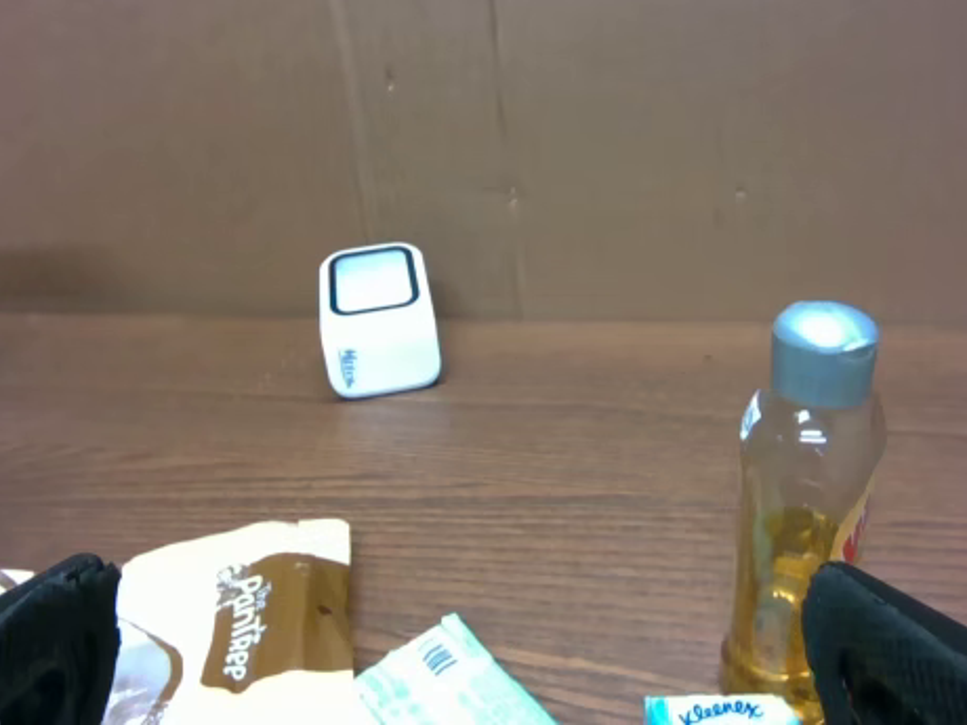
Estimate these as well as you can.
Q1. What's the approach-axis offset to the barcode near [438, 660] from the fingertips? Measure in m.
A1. 0.133 metres

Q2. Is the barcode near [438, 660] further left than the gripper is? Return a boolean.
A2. true

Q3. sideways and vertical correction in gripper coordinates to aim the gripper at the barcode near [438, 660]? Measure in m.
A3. left 0.017 metres and down 0.169 metres

